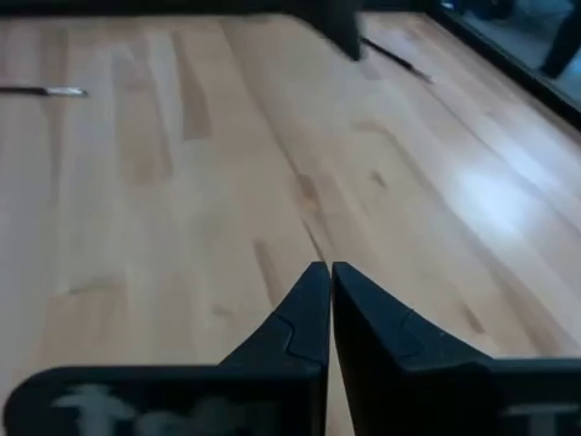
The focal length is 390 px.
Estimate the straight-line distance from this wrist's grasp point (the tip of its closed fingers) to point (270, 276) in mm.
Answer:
167

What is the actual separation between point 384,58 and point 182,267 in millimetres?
400

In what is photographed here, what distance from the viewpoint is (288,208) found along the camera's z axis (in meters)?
0.317

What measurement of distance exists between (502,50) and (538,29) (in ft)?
10.479

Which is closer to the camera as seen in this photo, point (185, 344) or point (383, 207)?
point (185, 344)

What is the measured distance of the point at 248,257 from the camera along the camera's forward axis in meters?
0.281

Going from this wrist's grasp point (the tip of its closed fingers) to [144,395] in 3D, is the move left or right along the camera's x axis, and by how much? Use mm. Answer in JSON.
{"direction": "left", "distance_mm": 25}

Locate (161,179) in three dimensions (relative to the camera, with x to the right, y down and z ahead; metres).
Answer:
(-0.105, -0.031, 0.324)

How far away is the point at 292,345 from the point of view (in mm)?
63

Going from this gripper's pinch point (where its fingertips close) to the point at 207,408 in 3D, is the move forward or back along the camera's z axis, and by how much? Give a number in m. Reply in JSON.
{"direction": "back", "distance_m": 0.074}

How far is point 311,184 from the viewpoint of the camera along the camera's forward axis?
0.339m

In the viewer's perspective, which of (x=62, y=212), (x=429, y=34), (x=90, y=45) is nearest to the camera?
(x=62, y=212)

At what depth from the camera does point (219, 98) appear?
413 mm

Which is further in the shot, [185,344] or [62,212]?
[62,212]

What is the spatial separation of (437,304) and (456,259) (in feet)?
0.156

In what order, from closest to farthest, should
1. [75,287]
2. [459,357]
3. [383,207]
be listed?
[459,357] → [75,287] → [383,207]

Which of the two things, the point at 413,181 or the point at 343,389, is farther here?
the point at 413,181

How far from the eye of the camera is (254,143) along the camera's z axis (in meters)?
0.369

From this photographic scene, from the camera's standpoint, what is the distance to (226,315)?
24.9 centimetres

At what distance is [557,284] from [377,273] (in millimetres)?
141

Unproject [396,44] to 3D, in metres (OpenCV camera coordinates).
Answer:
(0.150, -0.246, 0.552)

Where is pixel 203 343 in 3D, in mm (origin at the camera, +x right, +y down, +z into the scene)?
(-51, 74, 236)

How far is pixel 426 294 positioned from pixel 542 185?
0.194 meters

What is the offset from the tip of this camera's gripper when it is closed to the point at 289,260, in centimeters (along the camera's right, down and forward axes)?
(-1.3, 1.3, 17.4)

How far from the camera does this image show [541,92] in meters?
0.480

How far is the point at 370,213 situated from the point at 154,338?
18.6 cm

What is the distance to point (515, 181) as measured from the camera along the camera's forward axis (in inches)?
14.63
